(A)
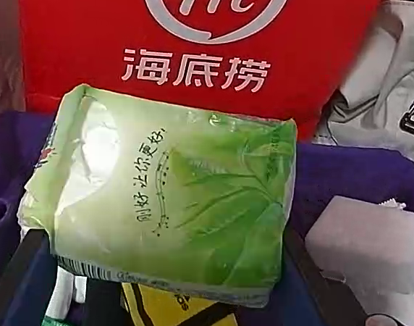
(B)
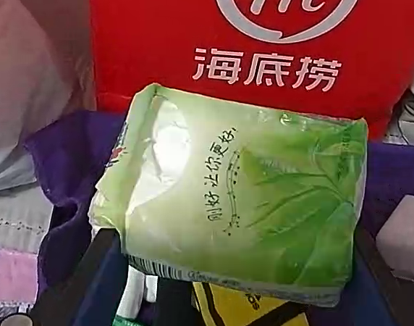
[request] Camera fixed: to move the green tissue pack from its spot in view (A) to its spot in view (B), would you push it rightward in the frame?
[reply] Yes.
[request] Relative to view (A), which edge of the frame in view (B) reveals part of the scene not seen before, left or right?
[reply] Left.
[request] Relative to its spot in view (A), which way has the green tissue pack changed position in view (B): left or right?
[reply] Right.
